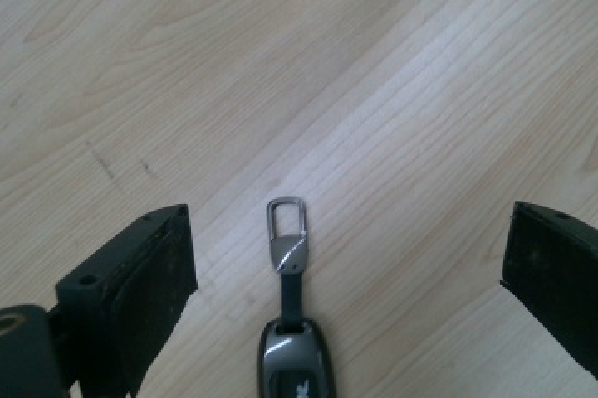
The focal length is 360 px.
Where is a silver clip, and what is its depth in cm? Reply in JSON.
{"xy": [289, 244], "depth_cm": 19.9}
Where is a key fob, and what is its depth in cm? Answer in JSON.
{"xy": [294, 372], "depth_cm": 18.5}
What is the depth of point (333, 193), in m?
0.205
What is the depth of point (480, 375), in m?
0.192
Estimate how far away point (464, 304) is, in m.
0.194
